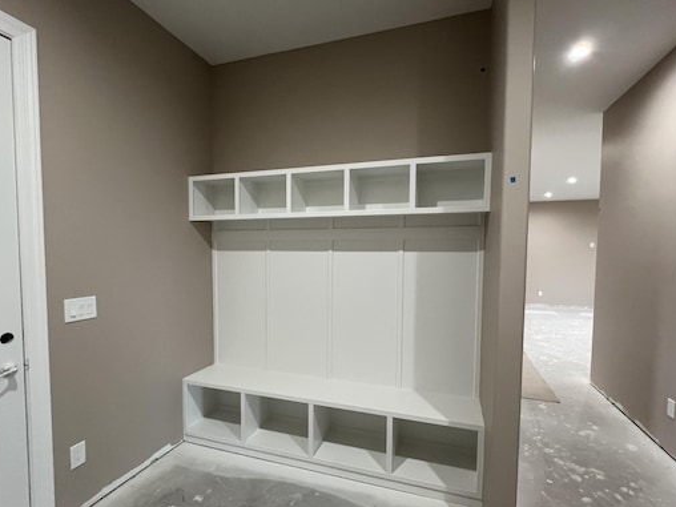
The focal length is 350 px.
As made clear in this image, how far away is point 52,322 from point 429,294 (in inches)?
83.3

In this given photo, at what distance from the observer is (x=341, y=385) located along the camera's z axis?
2.44m

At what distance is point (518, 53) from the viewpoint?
1.53 meters

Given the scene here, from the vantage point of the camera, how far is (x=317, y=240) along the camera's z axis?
2.59 meters

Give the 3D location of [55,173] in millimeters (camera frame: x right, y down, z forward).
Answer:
(-1384, -382, 1723)

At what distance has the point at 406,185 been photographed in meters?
2.42

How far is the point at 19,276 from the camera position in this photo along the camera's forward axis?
1.58m

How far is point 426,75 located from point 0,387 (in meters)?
2.85

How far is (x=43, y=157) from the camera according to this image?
1.67 m

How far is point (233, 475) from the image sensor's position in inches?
84.0

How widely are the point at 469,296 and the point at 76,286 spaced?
7.41 ft

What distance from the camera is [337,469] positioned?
2.14 metres

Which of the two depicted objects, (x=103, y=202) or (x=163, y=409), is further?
(x=163, y=409)

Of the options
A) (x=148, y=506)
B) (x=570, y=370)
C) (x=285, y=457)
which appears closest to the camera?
(x=148, y=506)

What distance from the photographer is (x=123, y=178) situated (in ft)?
6.86

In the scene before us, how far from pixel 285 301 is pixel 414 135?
1489mm

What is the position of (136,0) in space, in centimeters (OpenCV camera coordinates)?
(-120, -149, 218)

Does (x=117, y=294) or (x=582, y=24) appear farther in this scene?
(x=582, y=24)

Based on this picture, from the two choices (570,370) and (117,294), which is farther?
(570,370)

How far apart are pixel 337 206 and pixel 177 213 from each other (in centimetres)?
115

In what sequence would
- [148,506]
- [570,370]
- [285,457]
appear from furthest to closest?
[570,370] > [285,457] > [148,506]

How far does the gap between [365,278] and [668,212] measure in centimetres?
230

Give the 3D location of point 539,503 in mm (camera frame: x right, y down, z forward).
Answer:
(1140, 1425, 1923)
